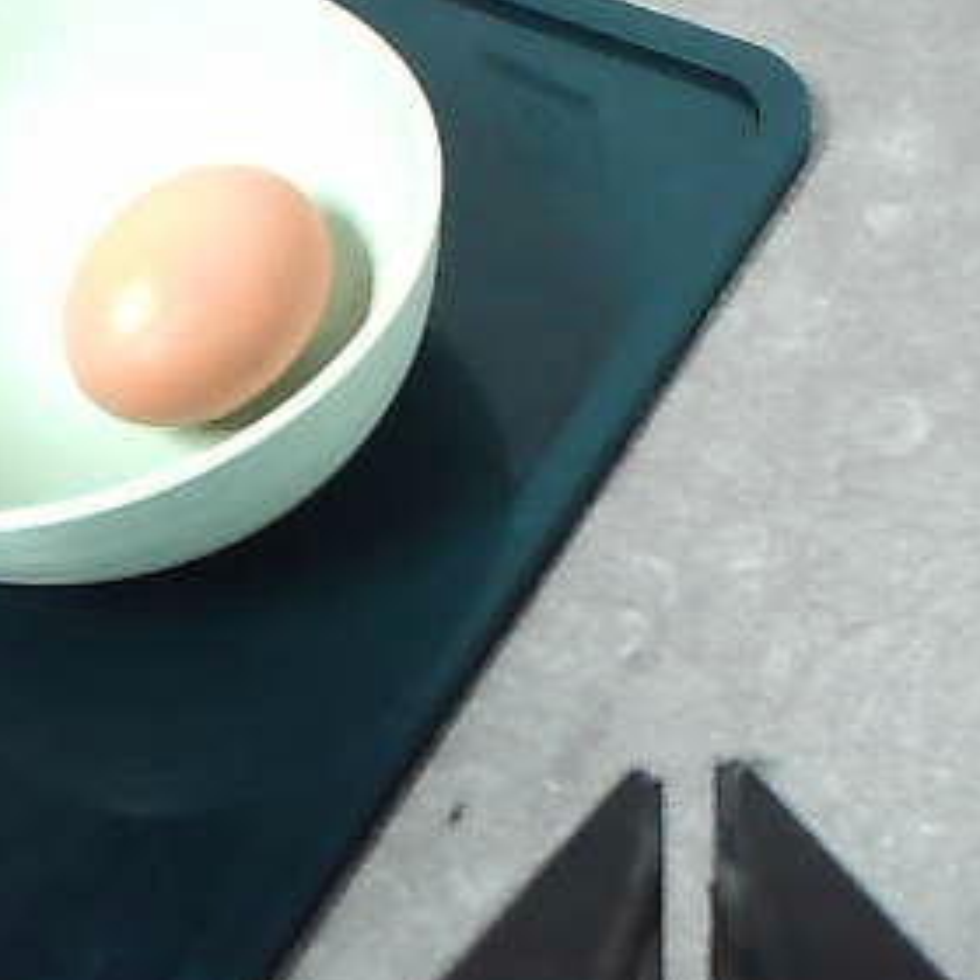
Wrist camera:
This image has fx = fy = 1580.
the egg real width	2.1 inches
